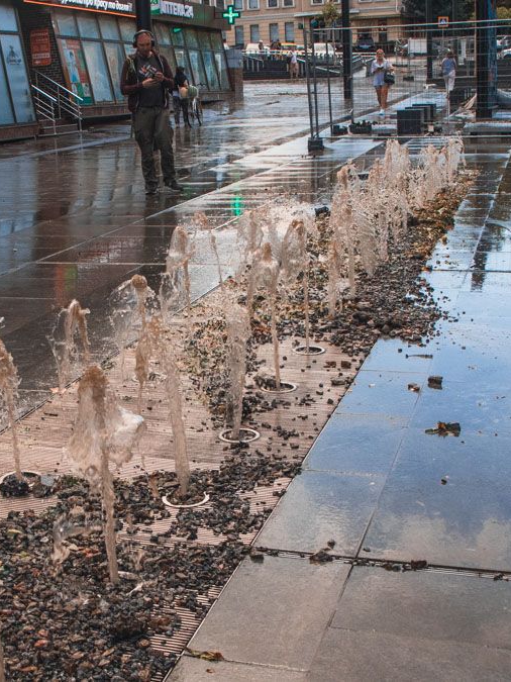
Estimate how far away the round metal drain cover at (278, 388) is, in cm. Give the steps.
Edges: (259, 387), (297, 387)
True size ≈ 19.9 cm
Size in pixels = 297 − 259 = 38 px
Focal length ≈ 1000 px
Distance = focal length × true size / size in pixels = 1000 × 19.9 / 38 = 523.7 cm
